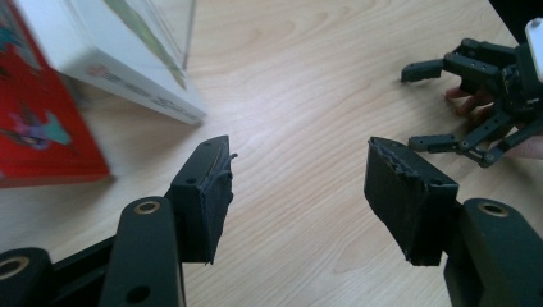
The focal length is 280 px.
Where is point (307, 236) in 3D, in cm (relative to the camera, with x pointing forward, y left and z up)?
(22.8, -3.0, -6.8)

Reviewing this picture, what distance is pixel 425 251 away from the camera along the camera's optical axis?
0.245 ft

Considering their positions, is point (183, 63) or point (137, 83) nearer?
point (137, 83)

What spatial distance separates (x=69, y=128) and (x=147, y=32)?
0.076 m

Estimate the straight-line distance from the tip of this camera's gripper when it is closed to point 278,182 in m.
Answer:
0.123

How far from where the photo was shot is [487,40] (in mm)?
414

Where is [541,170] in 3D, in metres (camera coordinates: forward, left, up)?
(0.361, -0.352, -0.022)

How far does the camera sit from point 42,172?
0.126 metres

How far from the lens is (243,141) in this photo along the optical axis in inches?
9.15

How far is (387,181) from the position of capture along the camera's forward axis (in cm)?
8.7

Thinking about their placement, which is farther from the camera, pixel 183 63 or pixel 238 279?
pixel 183 63

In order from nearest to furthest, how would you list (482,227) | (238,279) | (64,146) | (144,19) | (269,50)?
(482,227) < (64,146) < (144,19) < (238,279) < (269,50)

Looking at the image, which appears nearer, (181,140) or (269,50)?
(181,140)

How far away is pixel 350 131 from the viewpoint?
275mm

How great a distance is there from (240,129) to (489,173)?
0.302m

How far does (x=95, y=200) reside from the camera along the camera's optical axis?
0.184 meters

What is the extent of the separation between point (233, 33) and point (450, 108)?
10.75 inches

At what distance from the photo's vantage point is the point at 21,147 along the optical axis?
0.121m

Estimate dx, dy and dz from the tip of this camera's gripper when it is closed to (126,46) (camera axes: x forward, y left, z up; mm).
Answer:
(7, 72, 48)

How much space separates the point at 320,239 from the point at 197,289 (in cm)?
10.2

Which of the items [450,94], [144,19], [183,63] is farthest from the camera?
[450,94]

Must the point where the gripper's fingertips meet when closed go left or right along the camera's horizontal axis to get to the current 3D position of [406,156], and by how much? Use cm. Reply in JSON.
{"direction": "right", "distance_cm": 3.2}

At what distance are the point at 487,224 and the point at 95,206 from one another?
20.5 centimetres

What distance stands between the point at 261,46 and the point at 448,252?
0.792ft

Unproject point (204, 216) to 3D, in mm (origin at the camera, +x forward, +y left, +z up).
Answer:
(74, 18, -17)

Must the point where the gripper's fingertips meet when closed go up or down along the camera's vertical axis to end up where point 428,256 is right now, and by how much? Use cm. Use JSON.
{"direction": "down", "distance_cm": 2.6}

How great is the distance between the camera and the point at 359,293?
228 millimetres
